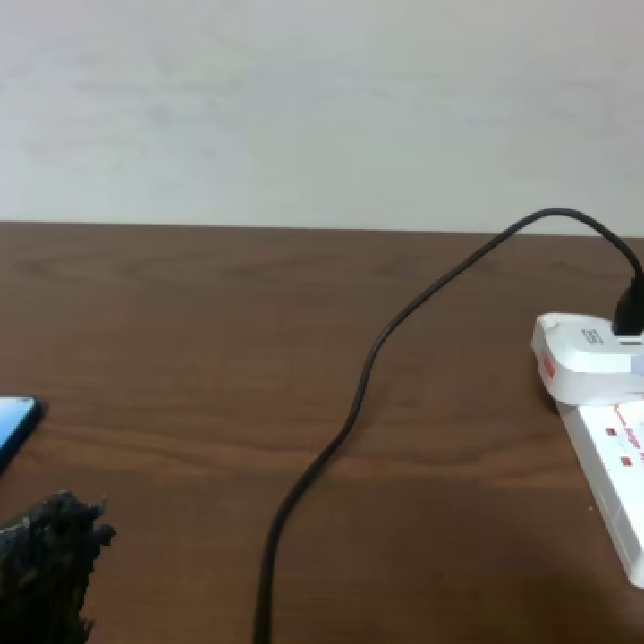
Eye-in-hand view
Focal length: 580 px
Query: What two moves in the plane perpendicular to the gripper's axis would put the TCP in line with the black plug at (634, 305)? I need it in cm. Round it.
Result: 16 cm right, then 6 cm down.
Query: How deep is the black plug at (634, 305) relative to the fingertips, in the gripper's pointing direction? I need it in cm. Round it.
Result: Approx. 24 cm.
